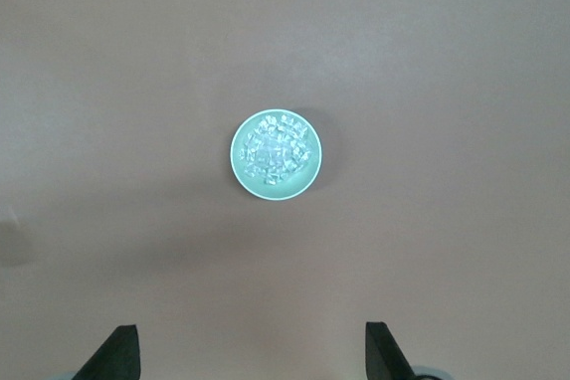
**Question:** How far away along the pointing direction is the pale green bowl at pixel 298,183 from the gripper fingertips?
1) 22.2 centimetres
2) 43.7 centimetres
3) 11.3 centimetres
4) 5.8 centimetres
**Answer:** 2

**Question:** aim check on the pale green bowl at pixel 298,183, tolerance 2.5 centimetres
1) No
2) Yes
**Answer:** 1

